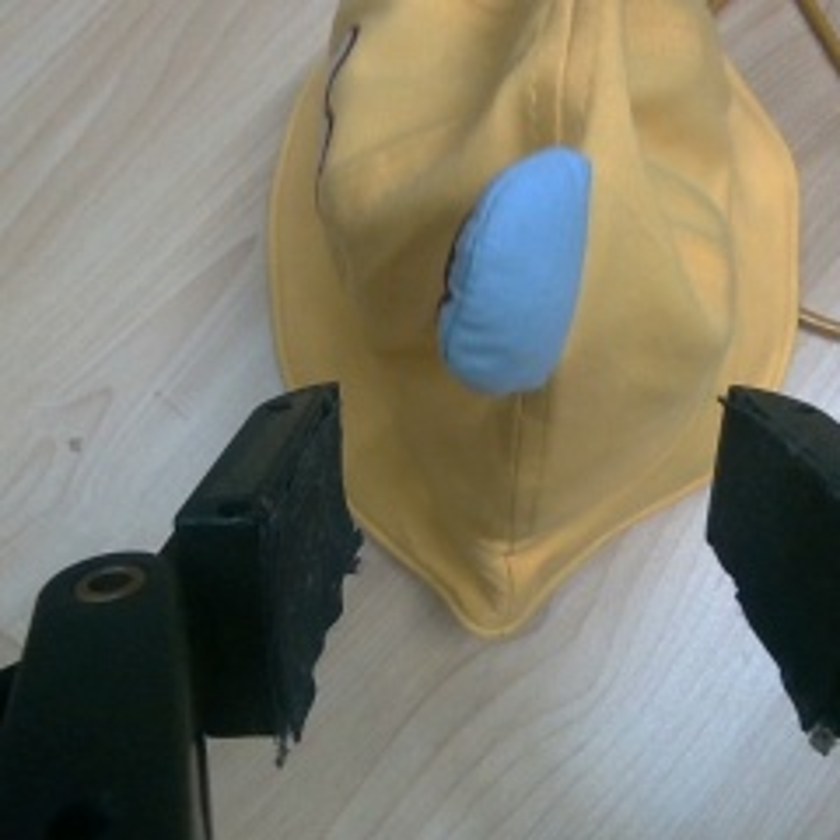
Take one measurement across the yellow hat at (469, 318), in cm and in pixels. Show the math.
True size ≈ 17.5 cm
Endpoints: (274, 318), (796, 318)
Apparent size = 796 - 274 = 522 px
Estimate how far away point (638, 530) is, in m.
0.250
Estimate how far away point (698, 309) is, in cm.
16.5
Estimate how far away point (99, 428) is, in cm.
25.6
